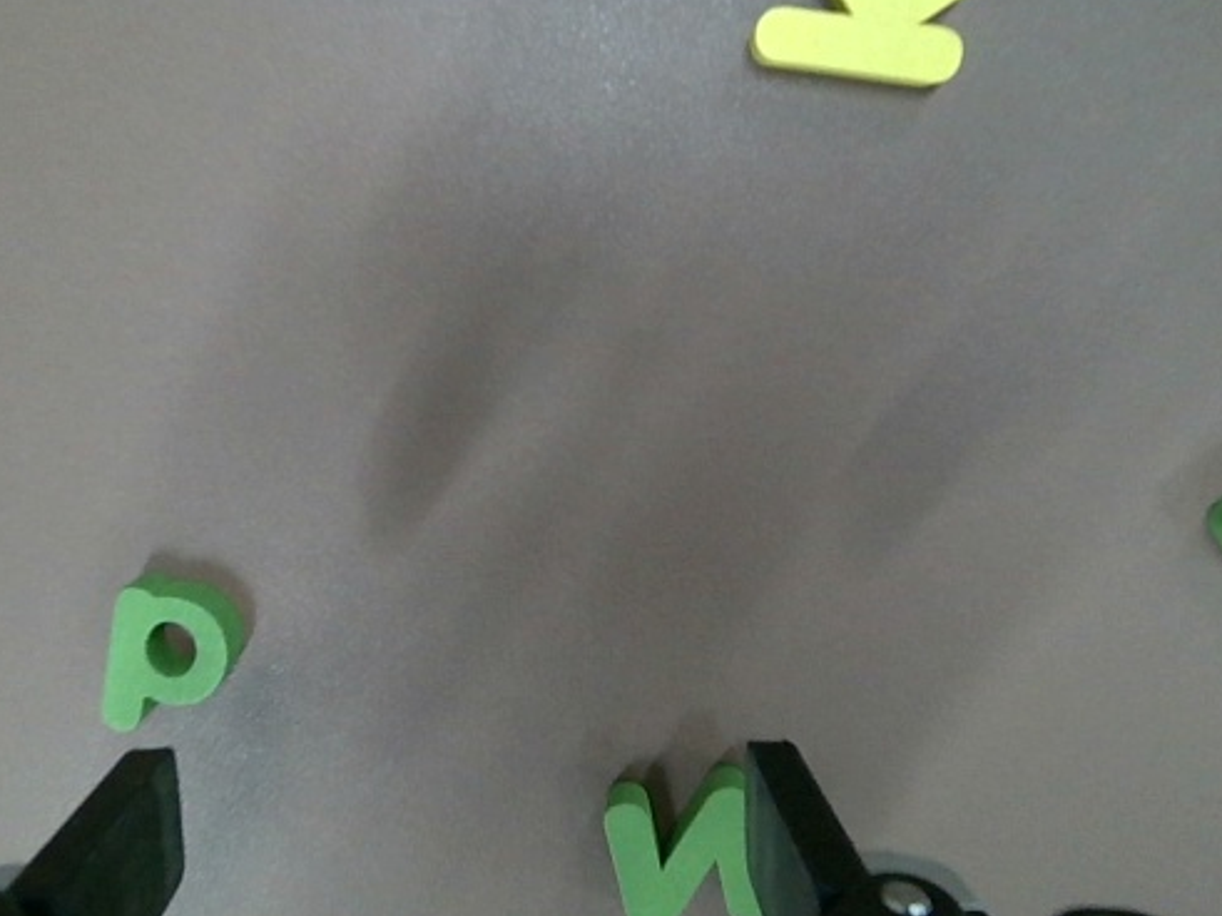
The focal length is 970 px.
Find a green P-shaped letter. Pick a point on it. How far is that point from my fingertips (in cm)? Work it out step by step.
Where the fingertips would meet: pixel (464, 760), depth ≈ 16.4 cm
Green P-shaped letter: pixel (150, 668), depth ≈ 19.1 cm
Ahead = object depth − fingertip depth = 19.1 − 16.4 = 2.7 cm
Right of the fingertips ≈ -6.4 cm
Down from the fingertips ≈ -0.8 cm
Distance = √(ahead² + right² + down²) = √(2.7² + (-6.4)² + (-0.8)²) = 7.0 cm
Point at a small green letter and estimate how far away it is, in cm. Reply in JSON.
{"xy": [658, 884], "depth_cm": 19.1}
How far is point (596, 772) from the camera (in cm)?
19.6
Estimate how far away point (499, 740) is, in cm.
19.6
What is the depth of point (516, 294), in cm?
17.7
